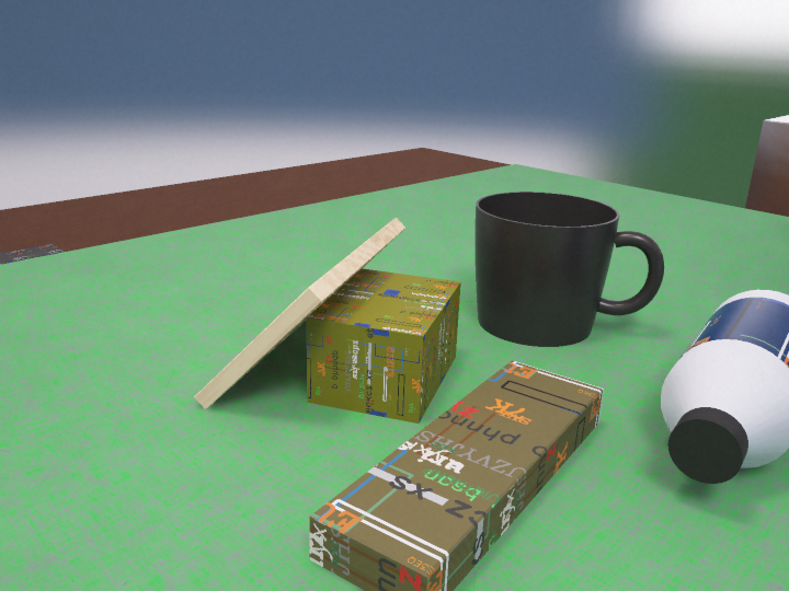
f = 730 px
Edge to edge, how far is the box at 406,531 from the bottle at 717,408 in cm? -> 2.9
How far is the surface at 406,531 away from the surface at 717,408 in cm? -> 14.8
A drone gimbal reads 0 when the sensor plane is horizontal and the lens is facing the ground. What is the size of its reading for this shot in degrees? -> 69
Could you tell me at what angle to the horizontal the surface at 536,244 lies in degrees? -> 87
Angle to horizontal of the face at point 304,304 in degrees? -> 90
